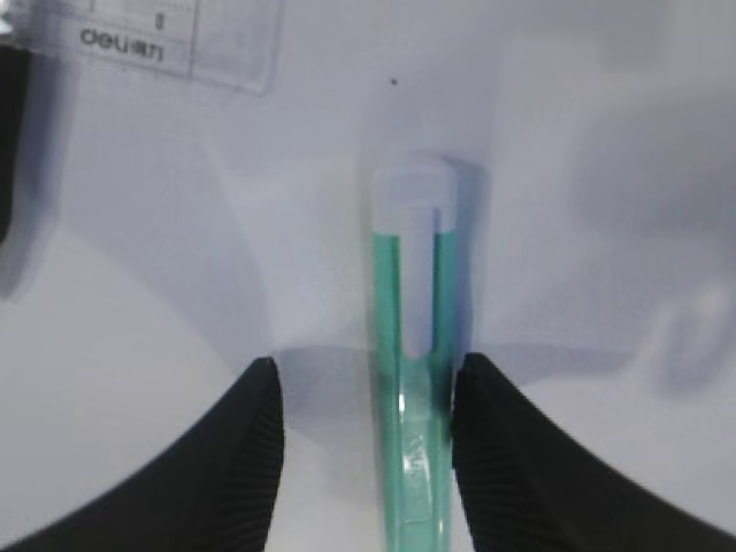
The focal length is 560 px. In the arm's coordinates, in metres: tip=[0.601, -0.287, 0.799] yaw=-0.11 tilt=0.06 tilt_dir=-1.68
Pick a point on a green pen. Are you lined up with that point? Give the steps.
Green pen: at (414, 346)
Going straight down, the gripper lands at: (364, 363)
Offset right in the picture ≈ 0.010 m
Offset up in the picture ≈ 0.012 m
Picture right, in the arm's axes = (cos(yaw), sin(yaw)) = (cos(-0.11), sin(-0.11)) = (0.994, -0.110)
Picture up, in the arm's axes = (-sin(yaw), cos(yaw)) = (0.110, 0.994)
Move = offset right * picture right + offset up * picture up = 0.010 * (0.994, -0.110) + 0.012 * (0.110, 0.994) = (0.011, 0.011) m
Goal = tip + move = (0.601, -0.287) + (0.011, 0.011) = (0.612, -0.276) m
Length of the move = sqrt(0.011^2 + 0.011^2) = 0.016 m
Lined up (within 0.02 m)? 0.016 < 0.02, so yes
